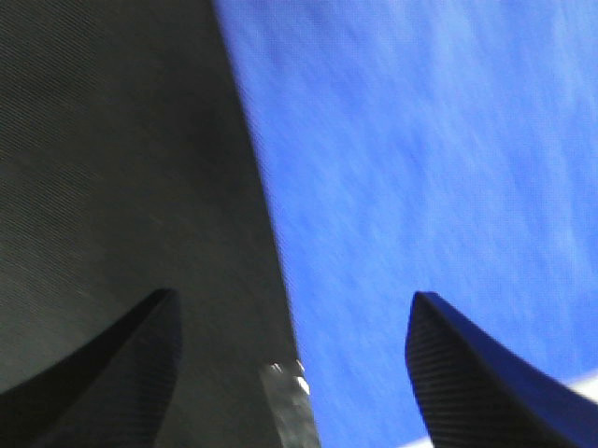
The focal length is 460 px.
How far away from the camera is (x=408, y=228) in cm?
30.1

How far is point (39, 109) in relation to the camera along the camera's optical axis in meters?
0.26

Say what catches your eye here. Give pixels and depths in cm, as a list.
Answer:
- shiny scrap (285, 402): 32.1 cm

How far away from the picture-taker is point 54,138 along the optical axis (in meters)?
0.26

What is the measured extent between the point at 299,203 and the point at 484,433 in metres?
0.21

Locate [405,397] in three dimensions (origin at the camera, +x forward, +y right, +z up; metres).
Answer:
(0.332, 0.078, -0.138)

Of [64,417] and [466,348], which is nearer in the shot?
[64,417]

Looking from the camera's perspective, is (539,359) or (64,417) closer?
(64,417)

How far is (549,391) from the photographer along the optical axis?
76mm

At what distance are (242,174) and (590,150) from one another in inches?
8.90

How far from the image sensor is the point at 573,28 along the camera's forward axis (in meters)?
0.28

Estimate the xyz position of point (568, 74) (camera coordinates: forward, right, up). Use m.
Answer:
(0.288, 0.168, 0.080)

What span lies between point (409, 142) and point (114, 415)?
9.55 inches

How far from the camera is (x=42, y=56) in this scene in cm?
24.9

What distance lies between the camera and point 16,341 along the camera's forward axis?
0.944ft

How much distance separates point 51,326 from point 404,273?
0.742 ft

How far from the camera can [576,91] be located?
29.2cm

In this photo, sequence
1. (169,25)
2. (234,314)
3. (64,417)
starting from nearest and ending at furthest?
(64,417) < (169,25) < (234,314)
